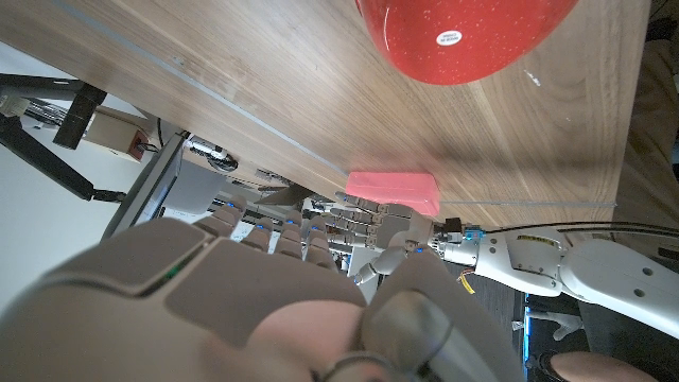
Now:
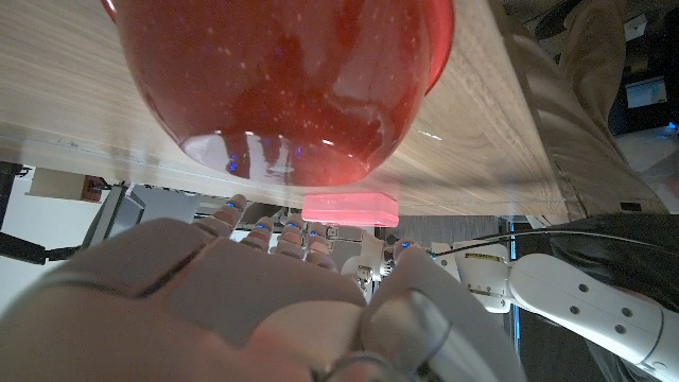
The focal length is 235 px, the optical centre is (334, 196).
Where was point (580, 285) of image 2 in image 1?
[644, 269]
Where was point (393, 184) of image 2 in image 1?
[448, 160]
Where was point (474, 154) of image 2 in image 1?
[560, 112]
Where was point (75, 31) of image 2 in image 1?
out of view
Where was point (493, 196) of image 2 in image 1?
[543, 192]
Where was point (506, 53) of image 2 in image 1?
out of view
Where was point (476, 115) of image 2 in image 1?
[592, 48]
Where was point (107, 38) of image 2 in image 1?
out of view
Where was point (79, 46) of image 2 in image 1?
out of view
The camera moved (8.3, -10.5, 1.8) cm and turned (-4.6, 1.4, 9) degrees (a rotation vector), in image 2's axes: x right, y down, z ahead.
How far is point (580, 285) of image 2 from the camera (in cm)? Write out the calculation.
Same point in image 1: (644, 269)
Lens distortion: small
Corrected for the turn = (644, 269) rotated by (4.6, -1.4, -9) degrees = (631, 201)
Disparity in y = 201 - 285 = -84 px
Pixels from centre = 201 - 196 = 5 px
Depth = (focal length * move down - pixels from centre * move ahead) / disparity = (235 * (-10.5) - 5 * 1.8) / (-84) = (-2467.5 - 9) / (-84) = -2476.5 / (-84) = 29.5 cm
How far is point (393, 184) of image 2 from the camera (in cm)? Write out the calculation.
Same point in image 1: (448, 160)
Lens distortion: small
Corrected for the turn = (448, 160) rotated by (4.6, -1.4, -9) degrees = (435, 124)
Disparity in y = 124 - 184 = -60 px
Pixels from centre = 124 - 196 = -72 px
Depth = (focal length * move down - pixels from centre * move ahead) / disparity = (235 * (-10.5) - (-72) * 1.8) / (-60) = (-2467.5 - (-129.6)) / (-60) = -2337.9 / (-60) = 39.0 cm
